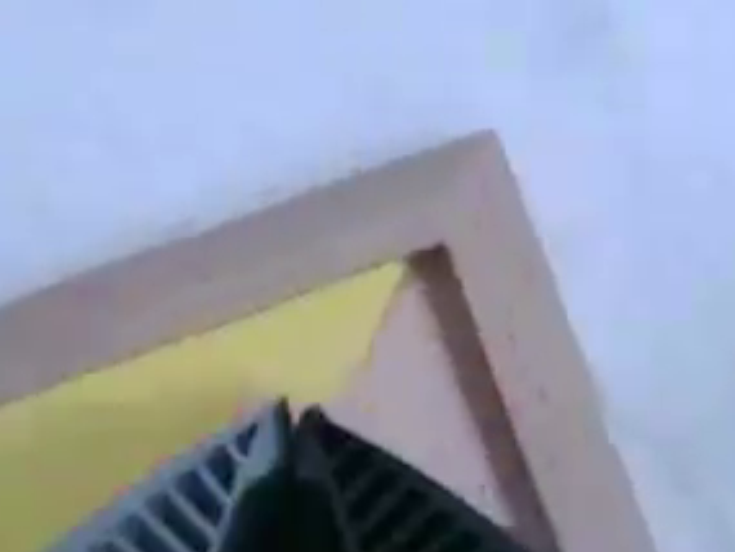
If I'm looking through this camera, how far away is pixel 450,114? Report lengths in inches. Around 5.1 inches
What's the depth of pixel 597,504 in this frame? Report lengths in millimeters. Around 129 millimeters
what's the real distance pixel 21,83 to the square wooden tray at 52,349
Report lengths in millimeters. Around 30 millimeters
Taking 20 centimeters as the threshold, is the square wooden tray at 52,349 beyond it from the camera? Nope
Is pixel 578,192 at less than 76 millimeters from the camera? Nope
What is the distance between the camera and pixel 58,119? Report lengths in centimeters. Around 13.2 centimeters
